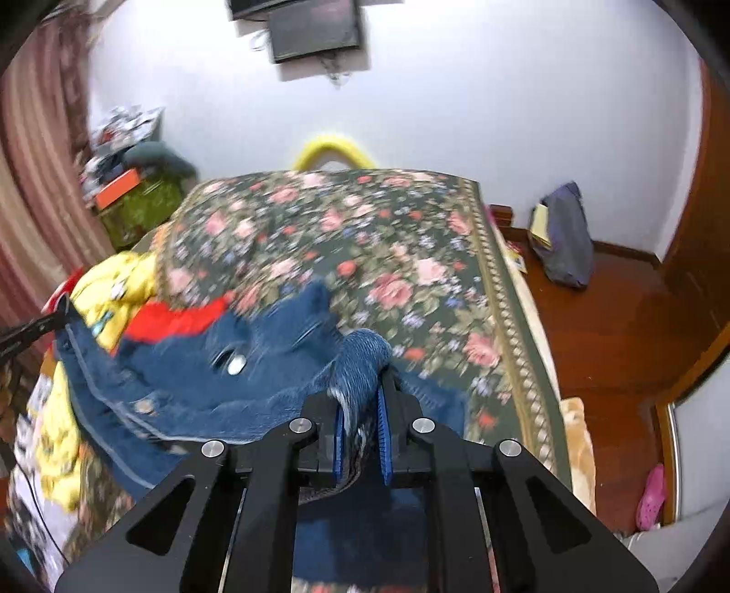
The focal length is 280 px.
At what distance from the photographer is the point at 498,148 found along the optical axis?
3.292ft

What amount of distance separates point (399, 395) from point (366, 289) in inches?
12.98

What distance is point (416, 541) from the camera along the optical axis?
6.18 inches

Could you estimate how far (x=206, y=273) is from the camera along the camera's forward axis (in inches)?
20.44

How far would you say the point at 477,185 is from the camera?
0.612m

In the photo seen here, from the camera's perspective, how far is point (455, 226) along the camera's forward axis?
0.508 meters

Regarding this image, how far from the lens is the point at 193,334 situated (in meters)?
0.344

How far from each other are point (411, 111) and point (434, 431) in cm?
126.7

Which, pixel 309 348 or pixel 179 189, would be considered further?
pixel 179 189

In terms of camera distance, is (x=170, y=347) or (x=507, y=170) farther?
(x=507, y=170)

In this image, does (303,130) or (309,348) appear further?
(303,130)

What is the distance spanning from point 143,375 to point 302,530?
0.936 ft

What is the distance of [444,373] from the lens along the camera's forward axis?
317mm

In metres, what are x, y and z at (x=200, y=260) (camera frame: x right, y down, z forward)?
(-0.323, -0.088, 0.517)

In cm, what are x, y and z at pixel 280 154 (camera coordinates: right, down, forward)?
(-38.6, -74.5, 124.5)

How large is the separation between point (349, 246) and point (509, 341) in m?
0.281

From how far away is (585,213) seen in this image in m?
1.071

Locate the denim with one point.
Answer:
[365,351]

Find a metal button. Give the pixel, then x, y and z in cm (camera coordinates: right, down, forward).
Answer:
(236, 364), at (-14.0, 7.2, 30.2)
